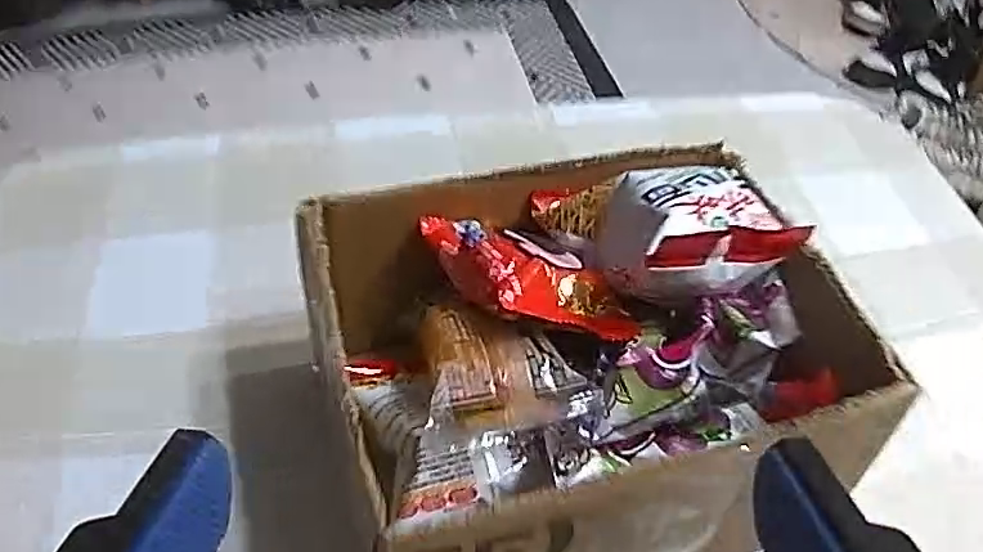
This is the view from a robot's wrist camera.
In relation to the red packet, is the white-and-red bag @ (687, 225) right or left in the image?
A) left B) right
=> B) right
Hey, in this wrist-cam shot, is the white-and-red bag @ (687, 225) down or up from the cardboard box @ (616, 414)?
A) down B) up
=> B) up
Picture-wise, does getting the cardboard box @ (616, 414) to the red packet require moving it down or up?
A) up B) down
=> A) up
